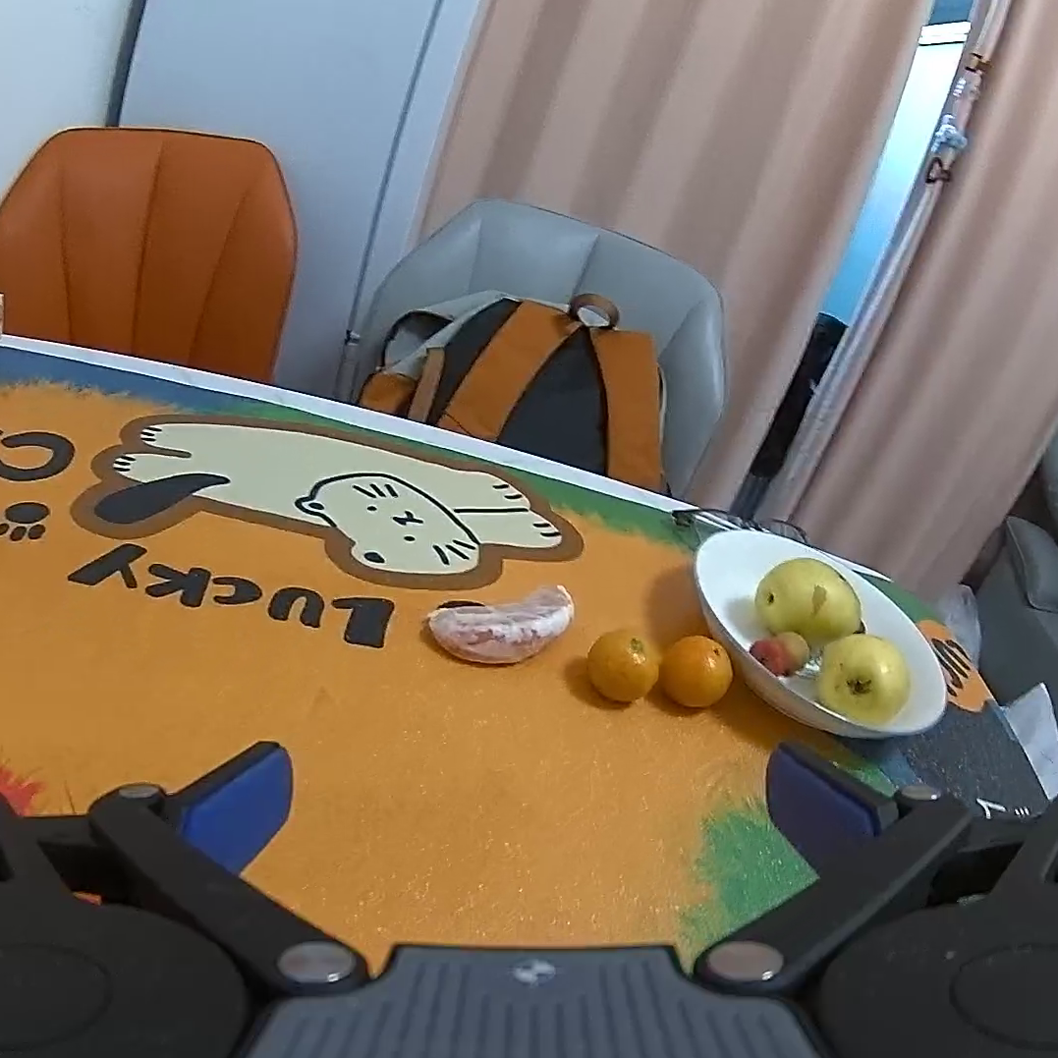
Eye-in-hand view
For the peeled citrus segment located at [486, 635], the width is 3.3 cm.
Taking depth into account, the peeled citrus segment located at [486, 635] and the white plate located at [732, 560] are 21.8 cm apart.
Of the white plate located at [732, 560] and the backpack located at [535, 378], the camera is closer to the white plate.
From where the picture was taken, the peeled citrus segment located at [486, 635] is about 37.9 cm away.
